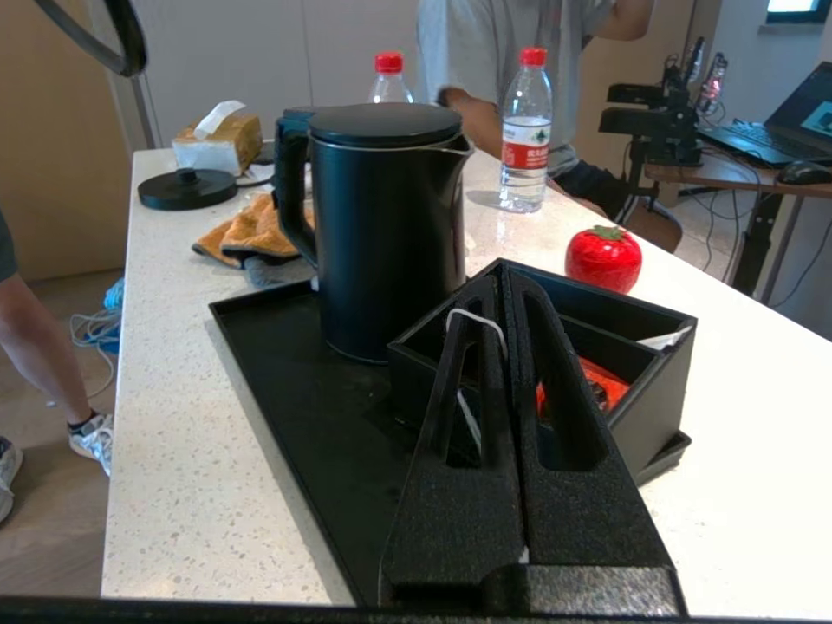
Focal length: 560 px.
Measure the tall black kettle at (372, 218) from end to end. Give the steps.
Actual size ≈ 20.8 cm
Opposite edges: (370, 360), (375, 104)
Apparent size = sqrt((375 - 370)^2 + (360 - 104)^2) = 256 px
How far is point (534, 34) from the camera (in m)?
1.081
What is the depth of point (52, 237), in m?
2.280
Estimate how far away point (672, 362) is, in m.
0.325
